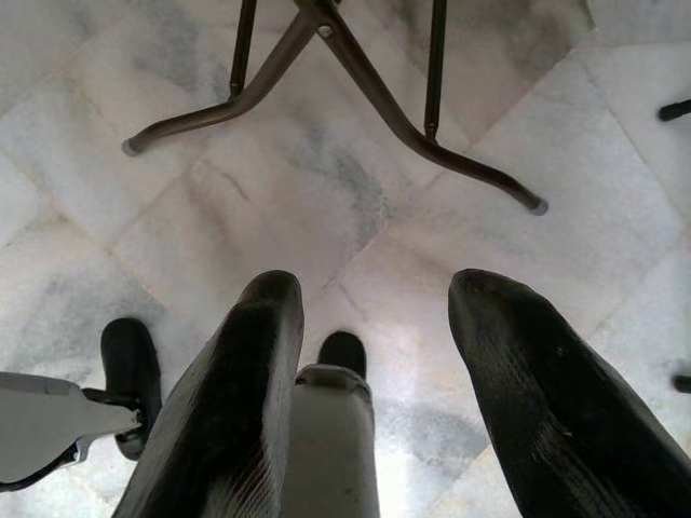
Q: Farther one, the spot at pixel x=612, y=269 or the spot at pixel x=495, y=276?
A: The spot at pixel x=612, y=269, I'd say.
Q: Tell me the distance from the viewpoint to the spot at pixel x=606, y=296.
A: The spot at pixel x=606, y=296 sits about 658 mm away.
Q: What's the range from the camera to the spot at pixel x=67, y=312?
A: Looks like 642 mm.
